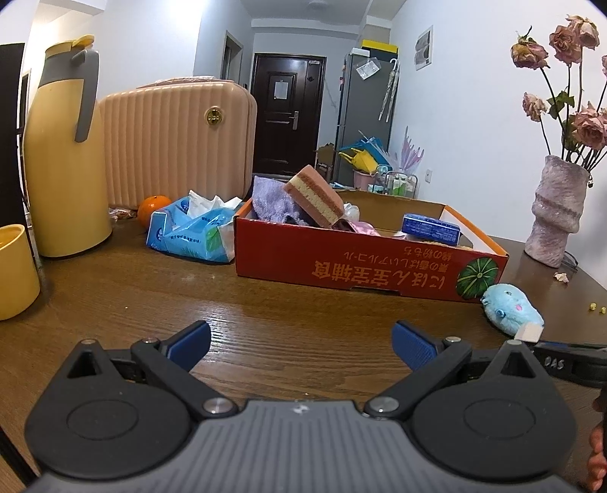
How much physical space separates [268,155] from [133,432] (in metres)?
4.87

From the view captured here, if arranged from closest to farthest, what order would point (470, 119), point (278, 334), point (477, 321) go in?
point (278, 334) → point (477, 321) → point (470, 119)

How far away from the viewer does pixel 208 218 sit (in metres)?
0.34

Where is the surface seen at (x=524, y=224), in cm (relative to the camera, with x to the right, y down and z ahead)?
(80.9, -10.4, 79.4)

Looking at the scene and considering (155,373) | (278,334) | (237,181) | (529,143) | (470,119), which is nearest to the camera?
(155,373)

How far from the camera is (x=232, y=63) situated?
324.6 cm

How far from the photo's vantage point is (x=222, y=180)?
0.44 metres

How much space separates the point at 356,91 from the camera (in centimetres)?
256.6

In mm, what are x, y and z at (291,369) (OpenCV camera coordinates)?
(-8, 90, 206)

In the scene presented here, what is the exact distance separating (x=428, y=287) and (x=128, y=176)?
0.51 meters

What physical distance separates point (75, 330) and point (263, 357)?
0.18 m

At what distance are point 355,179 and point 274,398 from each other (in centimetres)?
278.5

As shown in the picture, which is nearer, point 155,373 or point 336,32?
point 155,373

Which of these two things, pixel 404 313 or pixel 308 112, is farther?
pixel 308 112

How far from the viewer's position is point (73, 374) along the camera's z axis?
64mm

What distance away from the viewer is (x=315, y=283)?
314 millimetres

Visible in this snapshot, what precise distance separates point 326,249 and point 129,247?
277 millimetres

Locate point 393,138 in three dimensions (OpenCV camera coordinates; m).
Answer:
(0.927, -1.165, 2.627)

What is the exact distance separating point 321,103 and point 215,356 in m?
4.70

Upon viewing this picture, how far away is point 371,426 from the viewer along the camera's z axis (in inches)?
2.03

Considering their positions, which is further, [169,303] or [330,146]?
[330,146]

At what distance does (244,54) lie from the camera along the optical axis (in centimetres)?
345.7

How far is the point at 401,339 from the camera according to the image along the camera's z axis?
0.12 m
